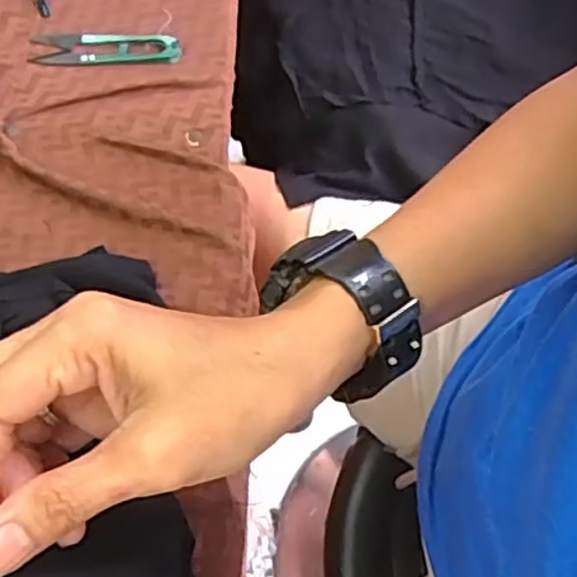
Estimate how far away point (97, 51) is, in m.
0.506
